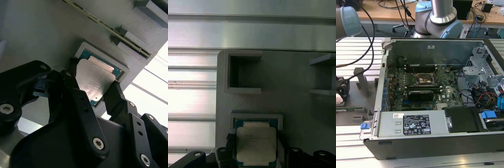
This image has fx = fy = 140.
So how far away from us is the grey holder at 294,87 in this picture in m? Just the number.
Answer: 0.162
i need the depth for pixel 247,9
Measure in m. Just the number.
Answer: 0.164
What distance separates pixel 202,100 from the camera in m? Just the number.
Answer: 0.163
